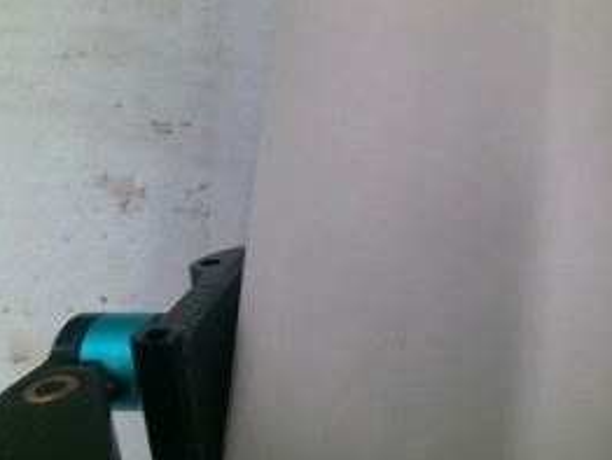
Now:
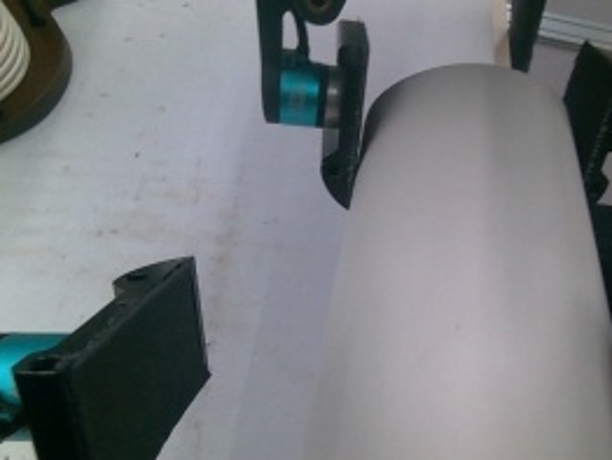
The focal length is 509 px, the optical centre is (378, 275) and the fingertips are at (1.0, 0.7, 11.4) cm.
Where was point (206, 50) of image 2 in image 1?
out of view
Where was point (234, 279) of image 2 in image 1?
[228, 108]
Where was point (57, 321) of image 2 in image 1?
[35, 163]
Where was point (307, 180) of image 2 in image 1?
out of view
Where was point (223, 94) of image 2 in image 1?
out of view
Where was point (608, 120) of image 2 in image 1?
out of view
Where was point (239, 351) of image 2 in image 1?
[239, 192]
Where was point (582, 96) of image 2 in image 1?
out of view
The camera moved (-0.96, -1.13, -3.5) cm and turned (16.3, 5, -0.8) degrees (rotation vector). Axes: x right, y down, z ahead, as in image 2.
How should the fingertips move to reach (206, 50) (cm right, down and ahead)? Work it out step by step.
Same point in image 1: out of view, so can't triangulate
Estimated depth ≈ 30.0 cm
Right of the camera ≈ -10.2 cm
Down from the camera ≈ -13.4 cm
From the fingertips = (right, down, depth) - fingertips = (-10.2, -13.4, 30.0) - (1.0, 0.7, 11.4) = (-11.2, -14.1, 18.6) cm
Between the fingers? no
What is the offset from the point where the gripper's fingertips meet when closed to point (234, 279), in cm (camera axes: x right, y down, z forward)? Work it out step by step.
Same point in image 1: (228, 108)
Lens distortion: small
Corrected for the turn = (228, 108) rotated by (-16.3, -5, 0.8) degrees = (188, 254)
Disparity in x = 188 - 234 = -46 px
Pixels from centre = 188 - 378 = -190 px
Depth = (focal length * move right - pixels from centre * move ahead) / disparity = (509 * (-0.96) - (-190) * (-3.5)) / (-46) = (-488.64 - 665) / (-46) = -1153.64 / (-46) = 25.1 cm
Right of the camera = (x - centre x) * depth / focal length = (234 - 378) * 25.1 / 509 = -7.1 cm
Down from the camera = (y - centre y) * depth / focal length = (279 - 275) * 25.1 / 509 = 0.2 cm
From the fingertips = (right, down, depth) - fingertips = (-7.1, 0.2, 25.1) - (1.0, 0.7, 11.4) = (-8.1, -0.5, 13.7) cm
Between the fingers? no
